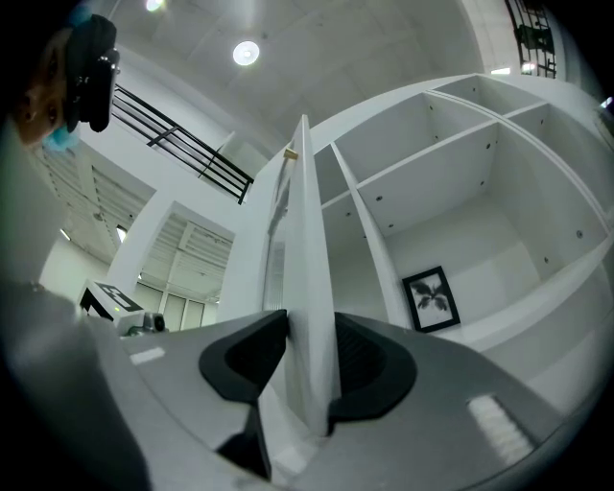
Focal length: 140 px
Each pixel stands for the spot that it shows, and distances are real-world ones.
Between the spot at pixel (240, 211) and the spot at pixel (195, 198), how far is it? Roughly 0.57 m in a straight line.
Estimate the distance from the camera to the spot at pixel (432, 225). The depth is 0.35 m.
Distance of the spot at pixel (205, 180) from the lens? It's 1.75 m away.
